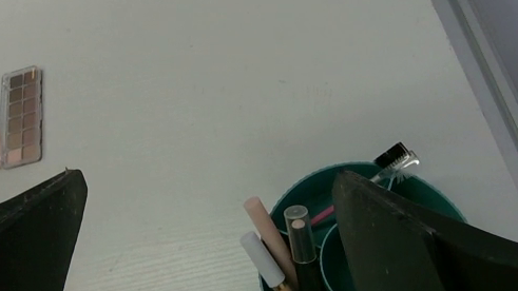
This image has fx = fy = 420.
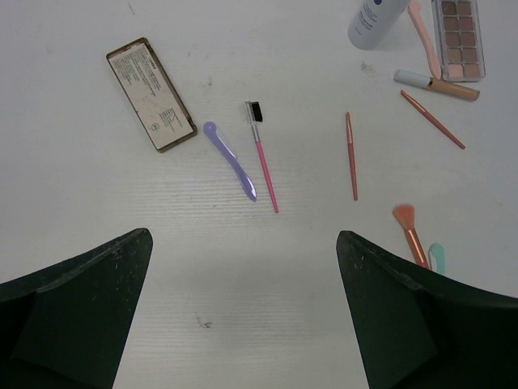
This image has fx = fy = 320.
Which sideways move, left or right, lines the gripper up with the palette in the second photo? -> right
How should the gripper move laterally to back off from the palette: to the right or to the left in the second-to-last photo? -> right
